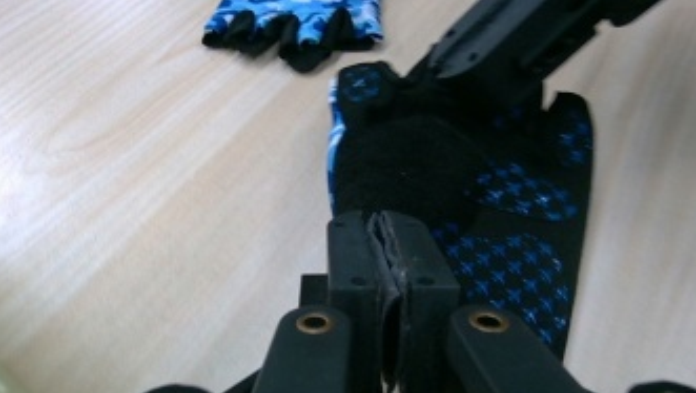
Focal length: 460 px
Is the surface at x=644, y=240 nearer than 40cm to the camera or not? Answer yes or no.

yes

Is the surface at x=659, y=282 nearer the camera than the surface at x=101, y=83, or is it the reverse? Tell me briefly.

Closer: the surface at x=659, y=282

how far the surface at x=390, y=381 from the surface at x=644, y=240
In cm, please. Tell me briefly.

About 12.5cm apart.

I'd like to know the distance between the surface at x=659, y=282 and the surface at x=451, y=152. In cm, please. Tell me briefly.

Straight line: 8.3cm.

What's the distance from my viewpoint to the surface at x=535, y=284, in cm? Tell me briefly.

13.2cm or so.

